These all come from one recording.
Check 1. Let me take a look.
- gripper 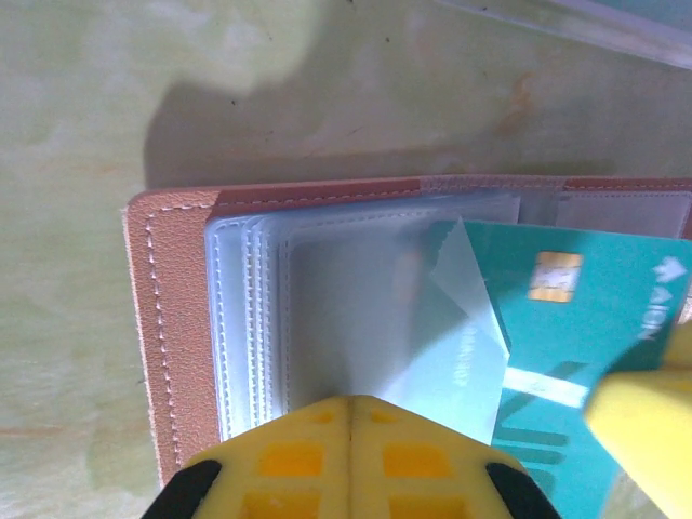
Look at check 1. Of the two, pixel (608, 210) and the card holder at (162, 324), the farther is pixel (608, 210).
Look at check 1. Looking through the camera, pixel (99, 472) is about 8.7 centimetres away.
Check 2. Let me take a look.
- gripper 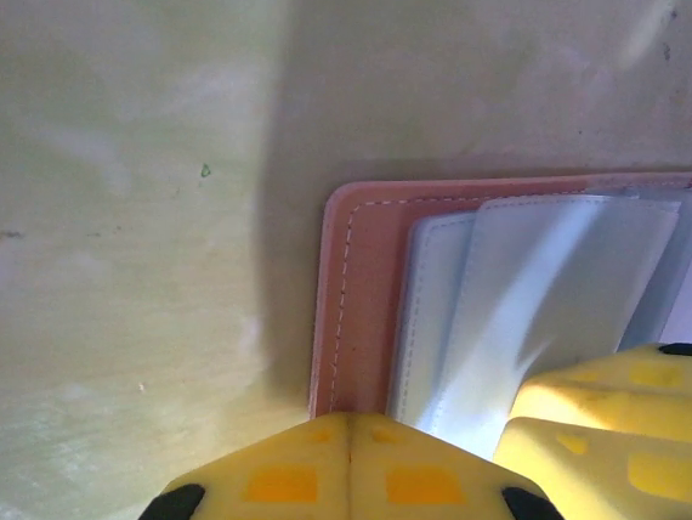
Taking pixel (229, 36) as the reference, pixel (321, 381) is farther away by 2.7 centimetres.
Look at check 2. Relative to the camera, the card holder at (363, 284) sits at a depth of 8.3 centimetres.
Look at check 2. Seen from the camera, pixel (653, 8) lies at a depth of 9.6 centimetres.
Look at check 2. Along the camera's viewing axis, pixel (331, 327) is 8.4 centimetres out.
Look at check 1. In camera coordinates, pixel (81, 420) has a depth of 8.1 centimetres.
